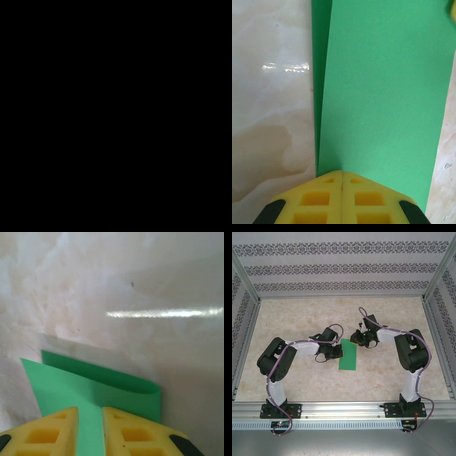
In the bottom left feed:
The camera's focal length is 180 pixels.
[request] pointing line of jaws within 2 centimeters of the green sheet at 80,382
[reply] yes
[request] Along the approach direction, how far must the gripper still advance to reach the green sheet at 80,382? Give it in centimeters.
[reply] 2.5 centimeters
